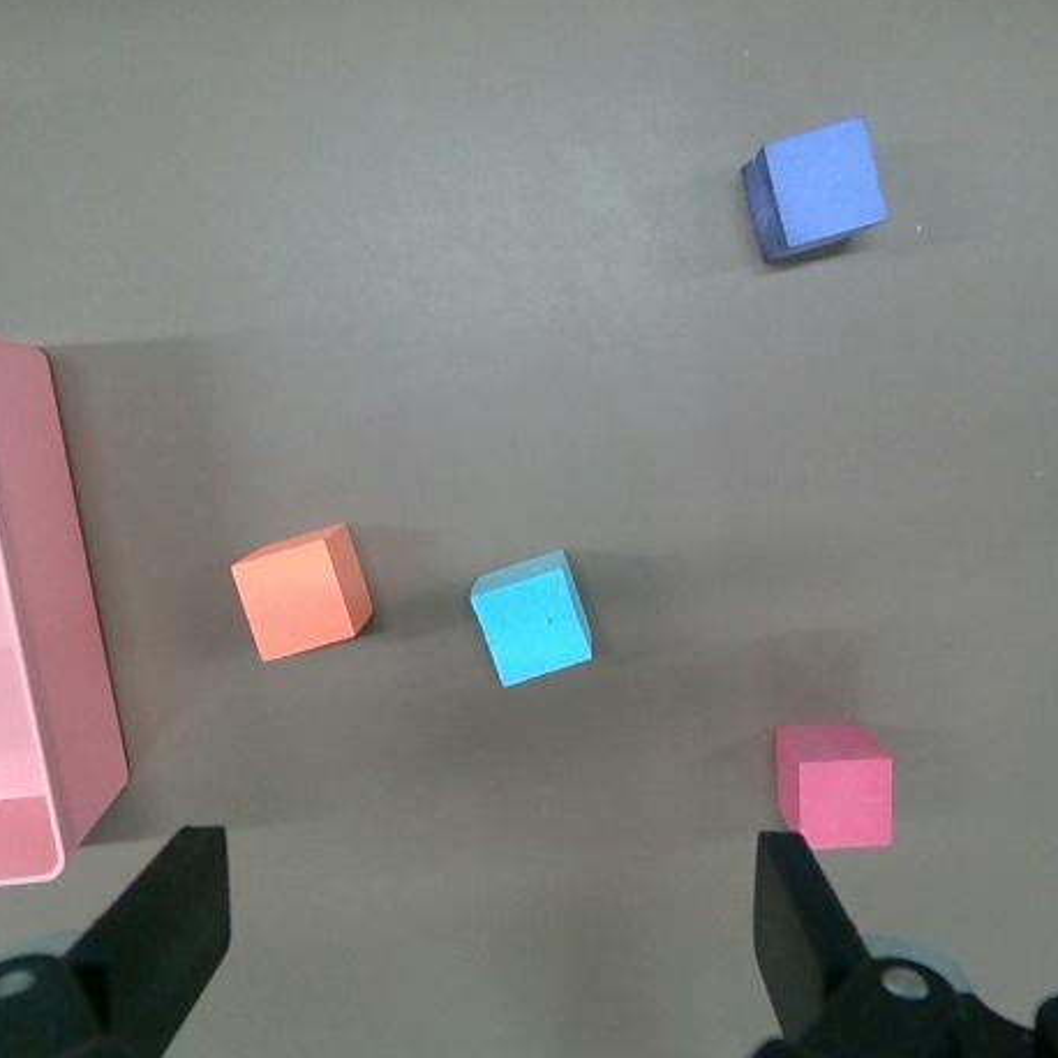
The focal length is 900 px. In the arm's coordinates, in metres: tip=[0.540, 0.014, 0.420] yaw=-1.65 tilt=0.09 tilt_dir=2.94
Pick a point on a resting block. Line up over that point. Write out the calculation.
Resting block: at (527, 606)
Going straight down, the gripper lands at: (543, 496)
Error right in the picture ≈ -0.010 m
Error up in the picture ≈ -0.054 m
Picture right, in the arm's axes = (cos(yaw), sin(yaw)) = (cos(-1.65), sin(-1.65)) = (-0.079, -0.997)
Picture up, in the arm's axes = (-sin(yaw), cos(yaw)) = (0.997, -0.079)
Move = error right × picture right + error up × picture up = -0.010 × (-0.079, -0.997) + (-0.054) × (0.997, -0.079) = (-0.053, 0.014) m
New position = tip + move = (0.540, 0.014) + (-0.053, 0.014) = (0.487, 0.028) m
Length of the move = √((-0.053)² + 0.014²) = 0.055 m
Already lined up (within 0.02 m)? 0.055 ≥ 0.02, so no
